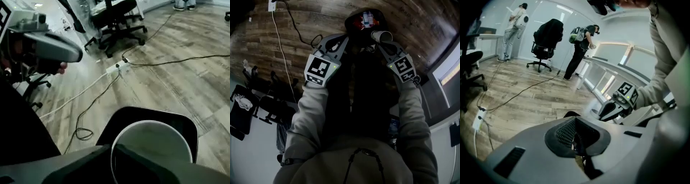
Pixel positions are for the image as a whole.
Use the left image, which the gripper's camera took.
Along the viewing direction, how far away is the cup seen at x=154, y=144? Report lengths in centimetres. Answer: 12.5 centimetres
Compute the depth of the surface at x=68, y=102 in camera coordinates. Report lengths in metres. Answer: 0.954 metres
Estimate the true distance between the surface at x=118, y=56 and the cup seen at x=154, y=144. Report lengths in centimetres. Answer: 111.4 centimetres
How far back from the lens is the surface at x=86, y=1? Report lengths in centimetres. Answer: 89.0 centimetres
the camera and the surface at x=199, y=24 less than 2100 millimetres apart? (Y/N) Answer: Y
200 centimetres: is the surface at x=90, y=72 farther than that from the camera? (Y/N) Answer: N
